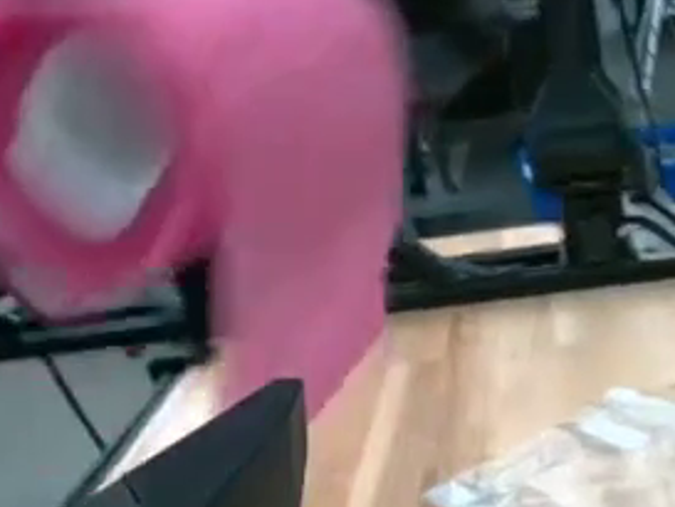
**How far away does point [72, 335] sit from the point where this was shot? Tell me briefly.**
It's roughly 79.0 centimeters from the lens.

**how far is it point [327, 468] to point [92, 35]
Tell me briefly.**
Around 43.4 centimeters, point to point.

**what depth is point [95, 161] at
Tell me briefly.**
That's 11.2 centimeters.

